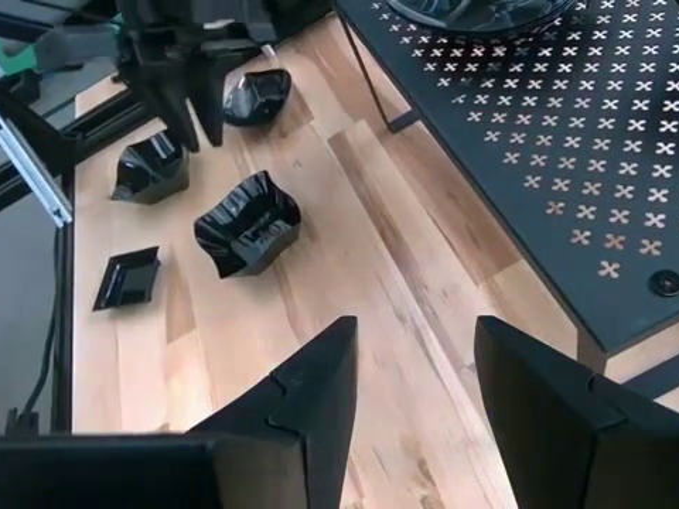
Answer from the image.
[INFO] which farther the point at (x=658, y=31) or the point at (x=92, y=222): The point at (x=92, y=222)
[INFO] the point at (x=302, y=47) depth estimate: 584mm
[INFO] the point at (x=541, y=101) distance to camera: 199mm
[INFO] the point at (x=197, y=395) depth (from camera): 381mm
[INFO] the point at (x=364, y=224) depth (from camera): 402mm
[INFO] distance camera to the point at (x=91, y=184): 610mm
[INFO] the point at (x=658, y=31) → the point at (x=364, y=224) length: 253mm
